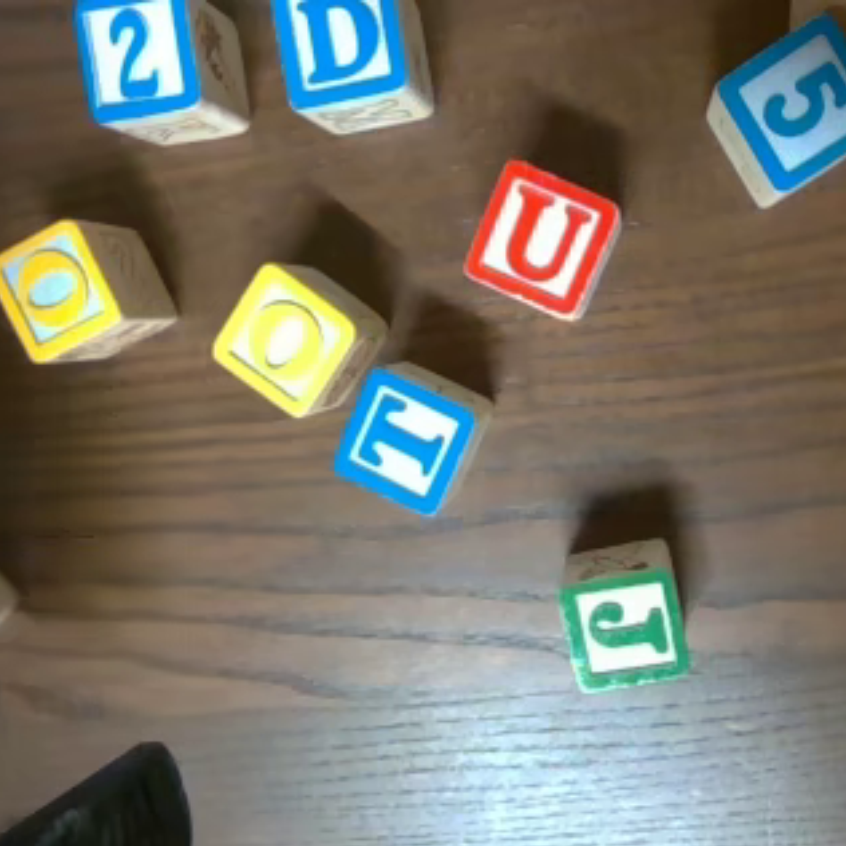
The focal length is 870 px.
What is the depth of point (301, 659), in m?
0.271
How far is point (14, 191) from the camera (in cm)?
25.4
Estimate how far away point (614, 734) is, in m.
0.263
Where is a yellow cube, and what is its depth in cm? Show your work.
Location: (76, 279)
Edge pixels: (12, 325), (148, 257)
Size in the image = sqrt((148 - 12)^2 + (325 - 257)^2) = 152 px
Real size: about 4.0 cm
Depth = focal length * real size / size in the image = 870 * 4.0 / 152 = 22.9 cm
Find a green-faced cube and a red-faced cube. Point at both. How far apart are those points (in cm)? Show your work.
Green-faced cube: pixel (622, 619), depth: about 22.5 cm
Red-faced cube: pixel (552, 226), depth: about 21.0 cm
Offset in the image plane: about 9.9 cm
Depth offset = 22.5 - 21.0 = 1.5 cm
Distance = sqrt(offset in the image plane^2 + depth offset^2) = sqrt(9.9^2 + 1.5^2) = 10.0 cm
